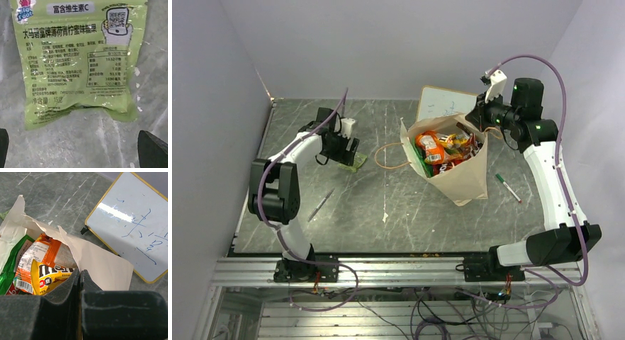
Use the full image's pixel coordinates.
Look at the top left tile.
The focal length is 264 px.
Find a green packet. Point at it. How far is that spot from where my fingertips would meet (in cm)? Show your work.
Where the fingertips would meet: pixel (84, 137), depth ≈ 14.9 cm
Green packet: pixel (78, 49), depth ≈ 18.1 cm
Ahead = object depth - fingertip depth = 18.1 - 14.9 = 3.2 cm
Right of the fingertips ≈ -0.4 cm
Down from the fingertips ≈ -5.7 cm
Total distance = √(ahead² + right² + down²) = √(3.2² + (-0.4)² + (-5.7)²) = 6.5 cm
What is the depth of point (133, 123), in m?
0.214
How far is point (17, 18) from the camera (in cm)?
17.6
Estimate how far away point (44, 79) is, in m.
0.190
